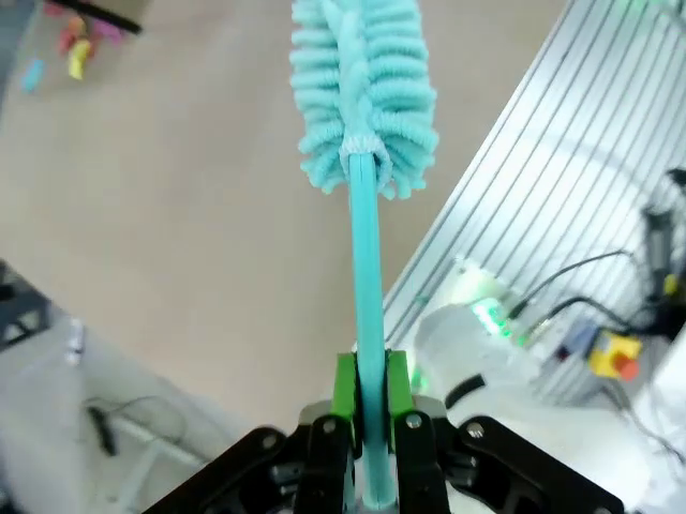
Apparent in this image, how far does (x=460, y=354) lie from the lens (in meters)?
0.475

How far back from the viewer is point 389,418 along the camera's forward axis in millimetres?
124

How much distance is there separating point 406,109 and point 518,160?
1.450ft

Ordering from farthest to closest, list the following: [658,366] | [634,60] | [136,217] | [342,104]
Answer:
1. [658,366]
2. [634,60]
3. [136,217]
4. [342,104]

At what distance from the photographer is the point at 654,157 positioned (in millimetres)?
498

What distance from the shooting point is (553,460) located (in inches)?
3.42

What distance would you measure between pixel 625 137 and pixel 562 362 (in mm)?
400

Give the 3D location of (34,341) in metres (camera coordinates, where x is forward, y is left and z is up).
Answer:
(1.542, 1.637, -0.409)

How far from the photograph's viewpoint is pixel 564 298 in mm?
569

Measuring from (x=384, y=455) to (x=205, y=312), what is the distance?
36.7cm

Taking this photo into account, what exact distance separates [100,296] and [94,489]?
2506mm

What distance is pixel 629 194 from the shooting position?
519mm

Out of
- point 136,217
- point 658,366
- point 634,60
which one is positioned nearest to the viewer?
point 136,217

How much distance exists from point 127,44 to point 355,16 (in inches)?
14.39

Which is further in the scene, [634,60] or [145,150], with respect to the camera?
[634,60]

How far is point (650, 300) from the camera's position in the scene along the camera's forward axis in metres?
0.559

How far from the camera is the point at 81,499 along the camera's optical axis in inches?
78.22

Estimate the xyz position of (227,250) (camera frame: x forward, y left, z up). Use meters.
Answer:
(0.425, 0.134, 0.015)

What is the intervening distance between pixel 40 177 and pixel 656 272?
3.224 feet

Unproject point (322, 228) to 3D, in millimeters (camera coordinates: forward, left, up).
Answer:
(415, 26, 37)

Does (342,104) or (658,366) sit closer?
(342,104)

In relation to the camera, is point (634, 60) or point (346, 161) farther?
point (634, 60)

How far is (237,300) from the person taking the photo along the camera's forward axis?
1.457 ft
